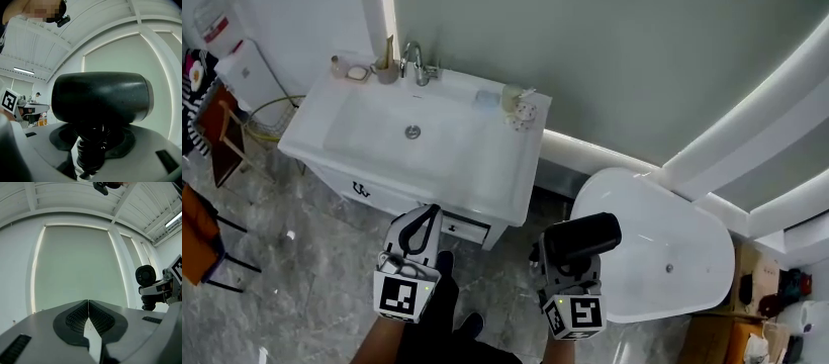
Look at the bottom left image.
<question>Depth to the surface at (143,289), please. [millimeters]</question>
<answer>167 millimeters</answer>
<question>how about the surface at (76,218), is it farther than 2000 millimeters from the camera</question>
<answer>no</answer>
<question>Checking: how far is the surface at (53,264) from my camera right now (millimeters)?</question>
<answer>844 millimeters</answer>
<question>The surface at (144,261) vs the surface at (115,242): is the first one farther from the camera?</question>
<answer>yes</answer>
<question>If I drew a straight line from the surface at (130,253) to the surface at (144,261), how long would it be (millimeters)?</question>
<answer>628 millimeters</answer>
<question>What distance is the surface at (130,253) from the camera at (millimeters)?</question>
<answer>1567 millimeters</answer>
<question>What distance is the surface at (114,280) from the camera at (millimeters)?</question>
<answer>1128 millimeters</answer>
